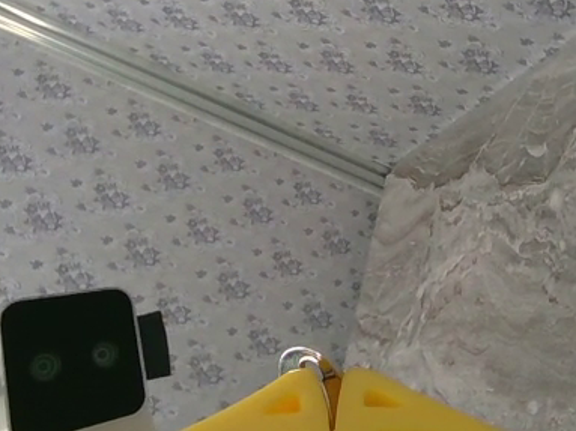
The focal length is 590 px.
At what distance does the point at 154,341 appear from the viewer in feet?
0.671

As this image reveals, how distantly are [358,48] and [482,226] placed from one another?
26.0 centimetres

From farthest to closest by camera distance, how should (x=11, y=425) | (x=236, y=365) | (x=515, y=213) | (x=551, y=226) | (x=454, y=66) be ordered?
(x=236, y=365)
(x=454, y=66)
(x=515, y=213)
(x=551, y=226)
(x=11, y=425)

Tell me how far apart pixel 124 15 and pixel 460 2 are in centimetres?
43.0

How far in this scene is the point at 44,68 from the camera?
2.660ft

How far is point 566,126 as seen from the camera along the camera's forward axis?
0.509m

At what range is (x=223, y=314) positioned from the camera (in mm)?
806

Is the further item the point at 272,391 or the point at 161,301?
the point at 161,301

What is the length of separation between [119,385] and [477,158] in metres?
0.531

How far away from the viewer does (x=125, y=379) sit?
7.64 inches

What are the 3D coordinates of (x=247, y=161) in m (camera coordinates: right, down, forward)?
(-0.060, -0.082, 0.883)

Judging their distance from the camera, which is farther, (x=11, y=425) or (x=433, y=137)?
(x=433, y=137)

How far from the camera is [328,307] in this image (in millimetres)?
862

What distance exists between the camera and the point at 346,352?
77.6cm

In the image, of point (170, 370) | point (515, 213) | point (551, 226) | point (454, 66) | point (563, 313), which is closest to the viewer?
point (170, 370)

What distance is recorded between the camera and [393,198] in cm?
82.3

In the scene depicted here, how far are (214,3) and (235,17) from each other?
0.029 meters

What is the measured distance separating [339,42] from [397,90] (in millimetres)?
106

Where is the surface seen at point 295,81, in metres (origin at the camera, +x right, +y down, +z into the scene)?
(0.011, -0.181, 0.788)

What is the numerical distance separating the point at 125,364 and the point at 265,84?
65.8 cm

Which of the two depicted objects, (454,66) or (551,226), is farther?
(454,66)

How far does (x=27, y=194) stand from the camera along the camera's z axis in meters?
0.764

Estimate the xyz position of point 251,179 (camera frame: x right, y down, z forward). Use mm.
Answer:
(-52, -54, 876)
